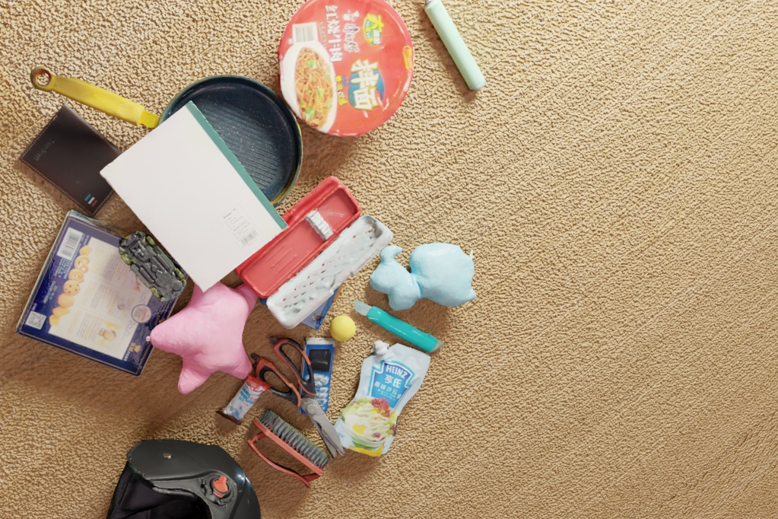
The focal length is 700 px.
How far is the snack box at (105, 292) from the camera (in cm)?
97.5
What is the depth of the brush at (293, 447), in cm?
110.7
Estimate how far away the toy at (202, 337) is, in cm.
100.0
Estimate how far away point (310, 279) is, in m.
1.030
